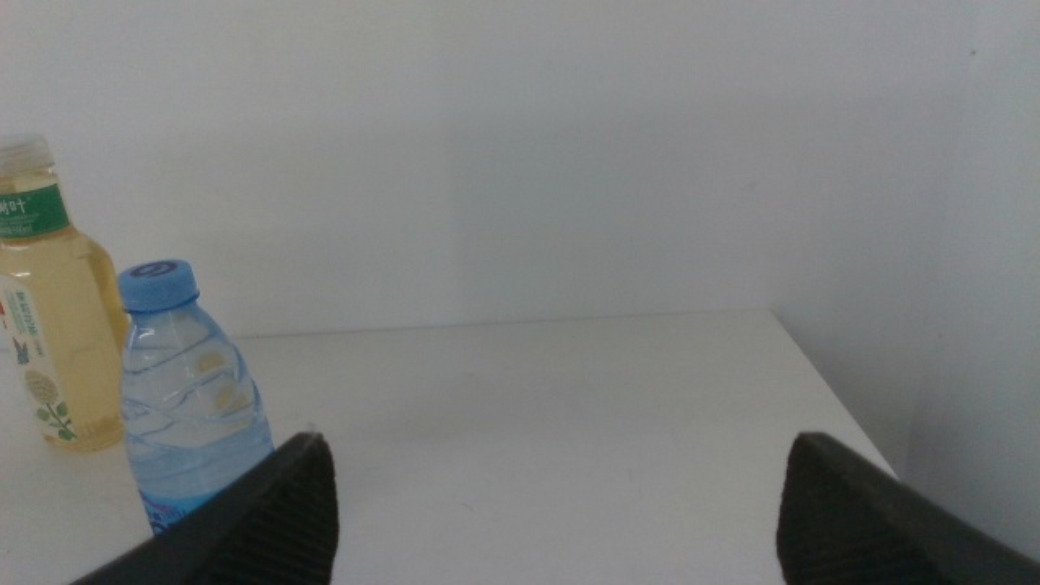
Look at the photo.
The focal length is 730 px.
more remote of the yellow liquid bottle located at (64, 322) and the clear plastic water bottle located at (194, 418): The yellow liquid bottle
